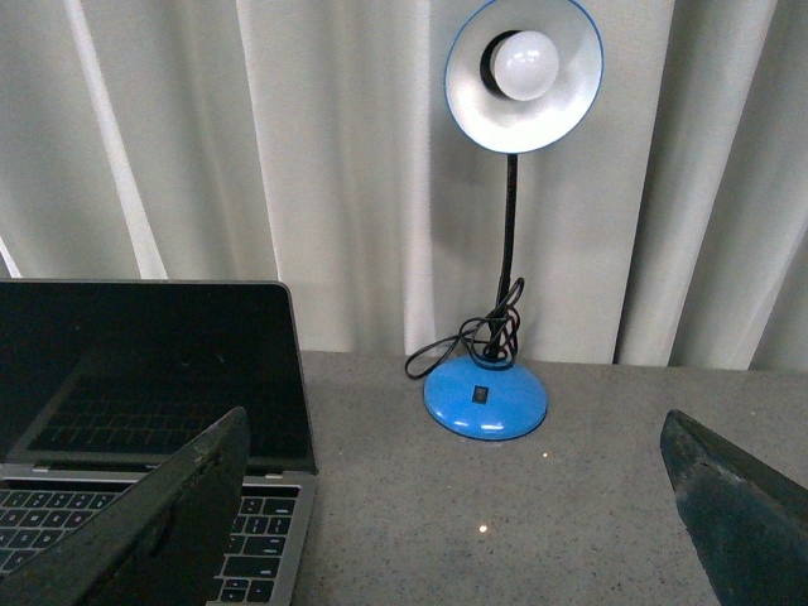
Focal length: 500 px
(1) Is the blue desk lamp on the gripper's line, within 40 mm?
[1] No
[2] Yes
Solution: [1] No
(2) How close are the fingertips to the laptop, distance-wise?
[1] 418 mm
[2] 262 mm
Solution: [1] 418 mm
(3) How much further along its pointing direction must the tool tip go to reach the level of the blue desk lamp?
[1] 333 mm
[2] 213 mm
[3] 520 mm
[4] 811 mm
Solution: [1] 333 mm
